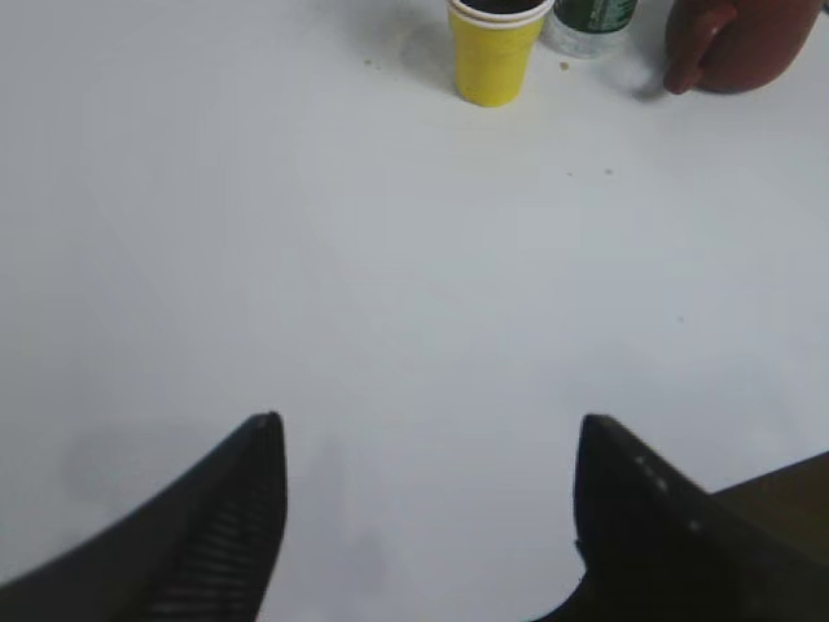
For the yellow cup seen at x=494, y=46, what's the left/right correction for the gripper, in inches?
right 1.8 inches

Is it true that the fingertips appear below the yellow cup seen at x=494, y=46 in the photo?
yes

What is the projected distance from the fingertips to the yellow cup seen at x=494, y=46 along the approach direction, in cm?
32.8 centimeters

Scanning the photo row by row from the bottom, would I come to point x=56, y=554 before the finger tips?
yes

